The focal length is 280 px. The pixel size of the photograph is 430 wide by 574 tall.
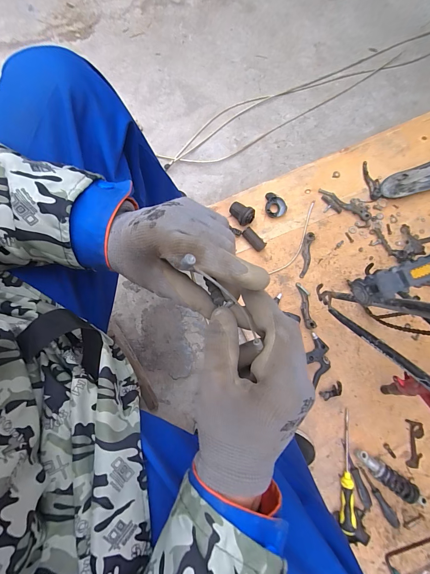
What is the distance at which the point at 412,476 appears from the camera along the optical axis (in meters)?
0.65

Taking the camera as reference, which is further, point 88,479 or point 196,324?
point 196,324

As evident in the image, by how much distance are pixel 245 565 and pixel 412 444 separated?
2.248 ft

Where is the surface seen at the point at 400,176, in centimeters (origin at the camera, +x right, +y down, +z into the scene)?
(51.4, -30.4, 76.8)

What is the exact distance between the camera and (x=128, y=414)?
0.31m

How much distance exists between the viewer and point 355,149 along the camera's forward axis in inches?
32.04

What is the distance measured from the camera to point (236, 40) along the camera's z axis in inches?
35.21

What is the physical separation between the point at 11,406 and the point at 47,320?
8.2 centimetres

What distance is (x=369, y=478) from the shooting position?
2.127ft

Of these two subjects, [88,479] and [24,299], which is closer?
[88,479]

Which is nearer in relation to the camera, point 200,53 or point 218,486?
point 218,486

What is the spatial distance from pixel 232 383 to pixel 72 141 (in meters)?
0.32

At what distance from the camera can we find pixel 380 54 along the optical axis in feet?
2.96

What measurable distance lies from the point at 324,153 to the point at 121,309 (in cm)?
74.5

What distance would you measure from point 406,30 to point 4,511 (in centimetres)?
144.8

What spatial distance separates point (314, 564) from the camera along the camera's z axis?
24.3cm

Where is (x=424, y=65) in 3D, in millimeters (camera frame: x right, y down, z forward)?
(680, -720, 904)

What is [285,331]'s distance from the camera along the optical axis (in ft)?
0.64

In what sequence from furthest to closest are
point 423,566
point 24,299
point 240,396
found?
1. point 423,566
2. point 24,299
3. point 240,396

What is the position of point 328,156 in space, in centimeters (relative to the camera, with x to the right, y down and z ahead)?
(33.2, -38.2, 81.5)

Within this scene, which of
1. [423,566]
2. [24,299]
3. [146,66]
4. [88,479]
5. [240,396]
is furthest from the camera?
[146,66]

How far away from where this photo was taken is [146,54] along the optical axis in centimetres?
87.1

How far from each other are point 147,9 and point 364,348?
1.23 meters
